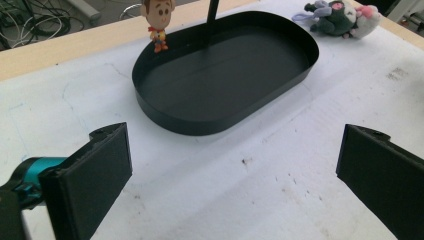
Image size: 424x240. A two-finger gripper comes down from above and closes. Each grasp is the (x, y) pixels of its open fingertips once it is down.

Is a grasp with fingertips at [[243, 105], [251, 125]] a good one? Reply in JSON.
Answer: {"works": true}

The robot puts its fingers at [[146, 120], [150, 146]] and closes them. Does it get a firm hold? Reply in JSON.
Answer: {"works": false, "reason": "finger_hits_object"}

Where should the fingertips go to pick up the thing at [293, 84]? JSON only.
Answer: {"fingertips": [[240, 105], [250, 127]]}

